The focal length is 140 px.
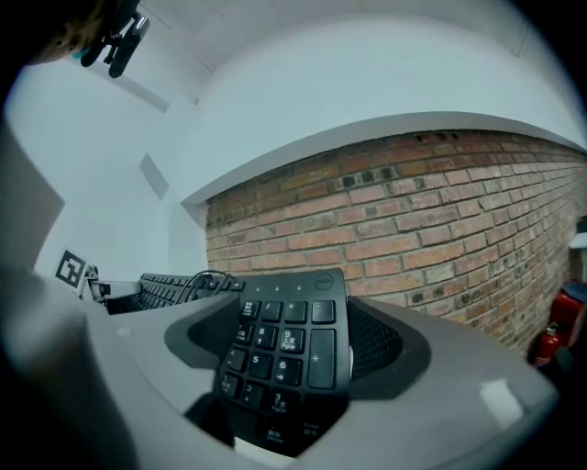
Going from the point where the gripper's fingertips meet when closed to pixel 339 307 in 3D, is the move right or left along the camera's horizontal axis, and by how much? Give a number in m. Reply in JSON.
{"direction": "right", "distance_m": 0.038}

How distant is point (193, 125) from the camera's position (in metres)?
0.511

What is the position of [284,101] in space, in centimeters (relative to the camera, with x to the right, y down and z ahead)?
(-2.6, -43.9, 36.9)

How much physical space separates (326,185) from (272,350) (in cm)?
47.4

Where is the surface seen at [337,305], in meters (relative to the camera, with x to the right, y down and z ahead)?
(0.029, 0.049, 0.083)

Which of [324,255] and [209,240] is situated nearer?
[324,255]

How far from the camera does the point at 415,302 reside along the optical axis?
31.1cm

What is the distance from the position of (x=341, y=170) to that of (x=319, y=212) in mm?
170

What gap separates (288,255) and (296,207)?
0.570ft

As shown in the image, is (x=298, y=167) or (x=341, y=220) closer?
(x=341, y=220)

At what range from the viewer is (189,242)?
0.594m

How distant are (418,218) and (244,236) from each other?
0.637m

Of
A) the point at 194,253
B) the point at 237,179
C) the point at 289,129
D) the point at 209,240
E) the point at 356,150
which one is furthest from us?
the point at 209,240

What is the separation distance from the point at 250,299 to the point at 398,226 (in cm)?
44.6

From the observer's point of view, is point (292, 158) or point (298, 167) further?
point (298, 167)

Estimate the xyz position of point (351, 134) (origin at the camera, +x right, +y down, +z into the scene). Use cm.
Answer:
(17.9, -29.2, 35.2)

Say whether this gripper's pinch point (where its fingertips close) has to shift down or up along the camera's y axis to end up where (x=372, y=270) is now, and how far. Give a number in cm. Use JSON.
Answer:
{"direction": "down", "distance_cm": 6.5}

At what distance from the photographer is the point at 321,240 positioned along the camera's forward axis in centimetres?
44.9

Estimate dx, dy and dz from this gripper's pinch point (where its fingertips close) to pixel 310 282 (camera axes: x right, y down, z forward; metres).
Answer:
(0.020, -0.015, -0.008)

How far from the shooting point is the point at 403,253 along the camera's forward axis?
34.9 cm

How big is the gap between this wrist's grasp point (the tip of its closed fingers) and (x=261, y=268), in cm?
44.0

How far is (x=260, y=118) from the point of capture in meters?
0.402

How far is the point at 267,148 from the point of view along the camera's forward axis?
0.394 meters

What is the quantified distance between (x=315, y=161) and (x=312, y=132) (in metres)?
0.150

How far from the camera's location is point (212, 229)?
0.663m

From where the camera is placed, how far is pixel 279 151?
404 mm

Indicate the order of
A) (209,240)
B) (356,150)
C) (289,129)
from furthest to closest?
(209,240) > (356,150) > (289,129)
